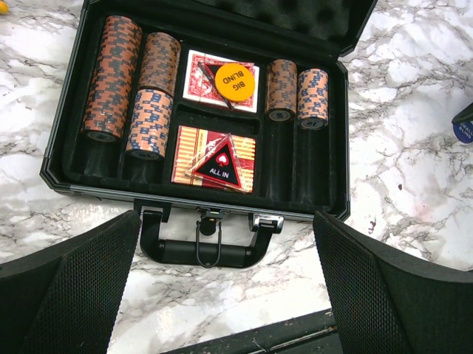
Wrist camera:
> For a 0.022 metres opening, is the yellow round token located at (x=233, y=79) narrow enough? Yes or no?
No
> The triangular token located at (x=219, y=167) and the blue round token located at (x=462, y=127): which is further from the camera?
blue round token
